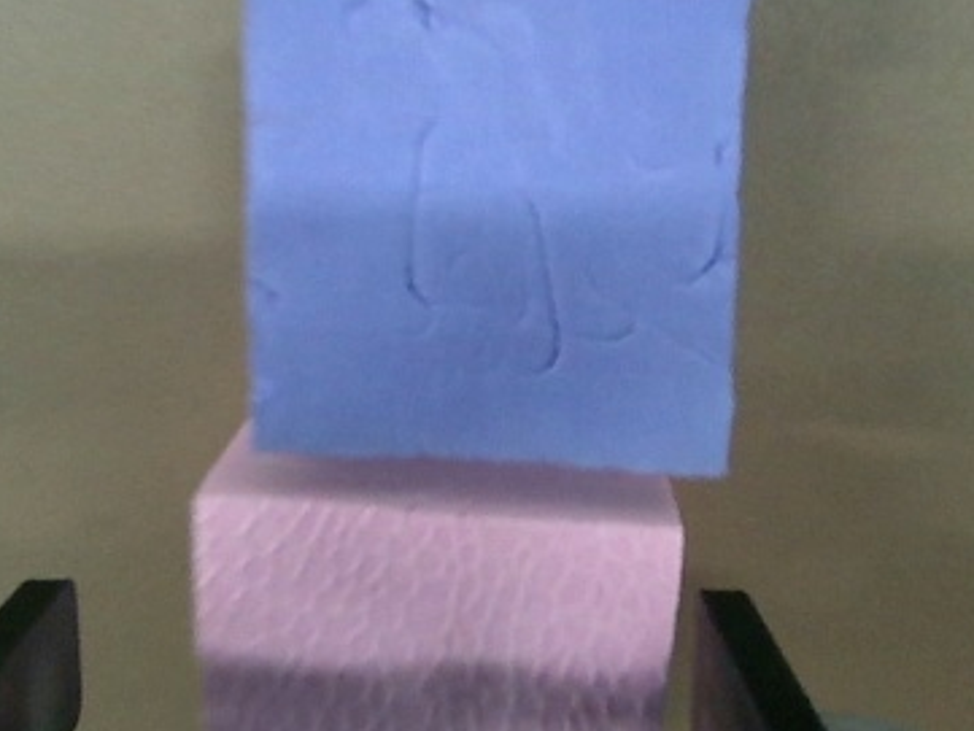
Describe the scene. A blue block with creases on its face sits above a pink block with a bumpy texture. Dark gripper fingers show at the lower left and lower right. The background is a plain, blurry brownish surface.
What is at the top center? A blue block
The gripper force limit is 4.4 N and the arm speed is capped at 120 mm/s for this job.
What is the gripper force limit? 4.4 N
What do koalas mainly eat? Eucalyptus leaves
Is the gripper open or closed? Open
Where does the pink block at x=435, y=678 sit laterally compared with the fingertips (metres)? Return JSON. Positive means right. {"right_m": 0.008}
